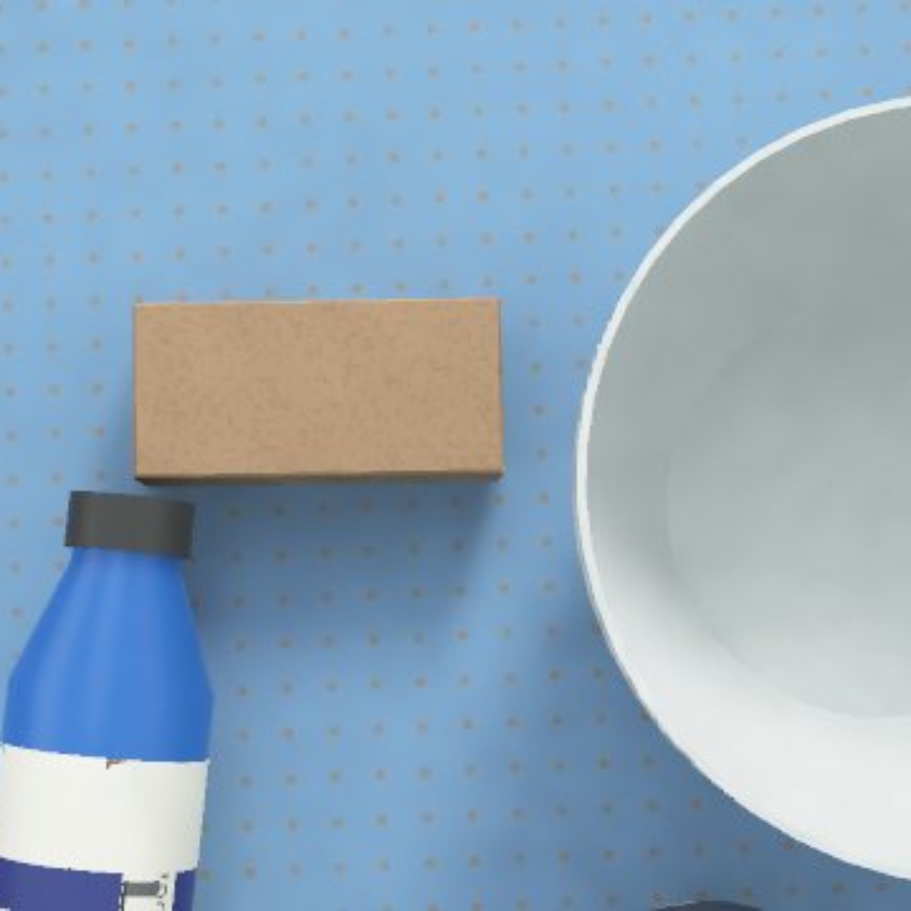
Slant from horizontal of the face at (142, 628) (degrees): 33
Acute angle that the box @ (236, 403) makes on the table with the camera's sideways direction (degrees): 1
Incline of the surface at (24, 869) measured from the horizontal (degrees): 30
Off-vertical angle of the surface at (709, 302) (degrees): 31
